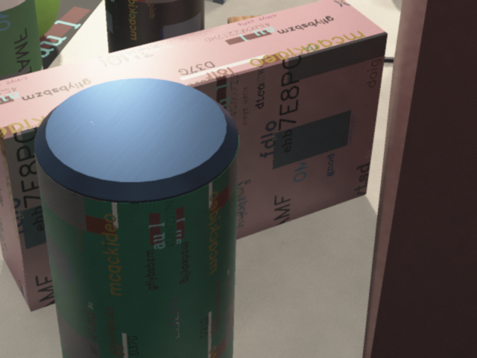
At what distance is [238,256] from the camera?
44.0 centimetres

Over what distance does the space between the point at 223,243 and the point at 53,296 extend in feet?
0.399

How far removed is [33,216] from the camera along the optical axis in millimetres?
380

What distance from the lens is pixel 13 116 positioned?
1.190 feet

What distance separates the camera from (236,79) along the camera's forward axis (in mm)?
392

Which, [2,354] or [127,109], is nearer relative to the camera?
[127,109]

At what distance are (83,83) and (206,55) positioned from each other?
0.054m

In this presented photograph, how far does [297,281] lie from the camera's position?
0.428 meters

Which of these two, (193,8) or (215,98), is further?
(193,8)

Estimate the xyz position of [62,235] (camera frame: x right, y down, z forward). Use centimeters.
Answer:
(-5.6, 1.8, 30.6)

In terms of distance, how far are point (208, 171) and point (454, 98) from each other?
0.090 metres

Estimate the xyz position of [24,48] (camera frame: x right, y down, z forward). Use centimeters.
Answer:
(-11.4, -6.9, 51.1)

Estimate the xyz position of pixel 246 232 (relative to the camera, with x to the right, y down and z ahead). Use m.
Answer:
(0.004, 0.025, 0.448)

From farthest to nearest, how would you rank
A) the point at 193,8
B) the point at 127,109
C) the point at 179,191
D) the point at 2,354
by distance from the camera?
the point at 193,8, the point at 2,354, the point at 127,109, the point at 179,191

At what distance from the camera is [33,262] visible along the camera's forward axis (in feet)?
1.292

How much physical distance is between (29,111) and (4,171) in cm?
2.5

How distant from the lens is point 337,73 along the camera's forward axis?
0.419 m

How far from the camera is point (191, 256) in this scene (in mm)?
307

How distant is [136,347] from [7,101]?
0.112 meters

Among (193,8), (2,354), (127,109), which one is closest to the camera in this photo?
(127,109)

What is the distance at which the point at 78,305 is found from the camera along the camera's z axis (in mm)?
322

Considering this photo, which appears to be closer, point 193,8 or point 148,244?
point 148,244
